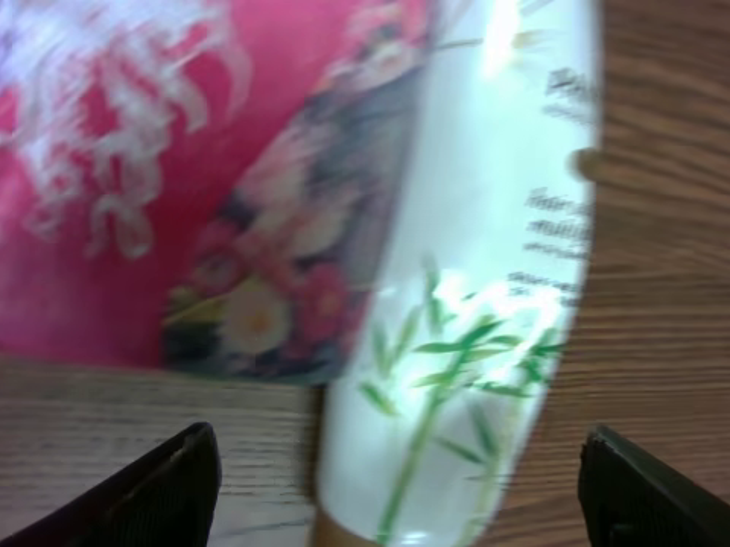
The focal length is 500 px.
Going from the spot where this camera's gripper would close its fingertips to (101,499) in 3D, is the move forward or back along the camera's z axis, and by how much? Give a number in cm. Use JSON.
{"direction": "back", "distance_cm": 2.7}

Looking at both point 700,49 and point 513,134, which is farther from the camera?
point 700,49

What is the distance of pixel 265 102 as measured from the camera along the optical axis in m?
0.088

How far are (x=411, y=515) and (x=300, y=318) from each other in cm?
6.0

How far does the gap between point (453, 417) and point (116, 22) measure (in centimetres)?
10.5

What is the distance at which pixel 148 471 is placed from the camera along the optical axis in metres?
0.075

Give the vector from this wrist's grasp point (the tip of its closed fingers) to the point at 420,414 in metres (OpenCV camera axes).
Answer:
(0.008, 0.000, 0.025)

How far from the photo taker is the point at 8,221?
0.083 meters

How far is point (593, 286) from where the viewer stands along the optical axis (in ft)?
0.579

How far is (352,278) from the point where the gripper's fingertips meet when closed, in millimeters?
35

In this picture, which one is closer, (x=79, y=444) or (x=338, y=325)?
(x=338, y=325)

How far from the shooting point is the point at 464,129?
10.8 centimetres

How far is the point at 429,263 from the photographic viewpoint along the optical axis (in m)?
0.114

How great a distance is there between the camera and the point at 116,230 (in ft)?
0.282

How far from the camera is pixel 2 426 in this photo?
142 millimetres

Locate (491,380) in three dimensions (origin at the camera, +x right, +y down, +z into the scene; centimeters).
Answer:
(3.2, 2.7, 12.1)

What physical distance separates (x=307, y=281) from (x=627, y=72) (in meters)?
0.147

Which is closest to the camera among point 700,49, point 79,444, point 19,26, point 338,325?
point 19,26

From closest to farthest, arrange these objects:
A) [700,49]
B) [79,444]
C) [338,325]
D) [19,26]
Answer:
[19,26]
[338,325]
[79,444]
[700,49]

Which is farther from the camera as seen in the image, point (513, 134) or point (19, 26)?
point (513, 134)

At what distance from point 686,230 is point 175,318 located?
0.185m

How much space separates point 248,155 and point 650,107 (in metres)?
0.156

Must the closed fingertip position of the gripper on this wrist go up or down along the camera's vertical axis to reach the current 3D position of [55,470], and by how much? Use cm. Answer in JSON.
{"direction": "down", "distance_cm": 2.2}

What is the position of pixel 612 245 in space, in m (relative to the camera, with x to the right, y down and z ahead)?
(0.092, -0.010, 0.176)

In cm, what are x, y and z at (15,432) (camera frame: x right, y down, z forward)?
(-9.7, 4.4, 14.3)

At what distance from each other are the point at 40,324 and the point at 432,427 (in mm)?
84

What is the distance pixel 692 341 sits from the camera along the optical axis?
0.623 feet
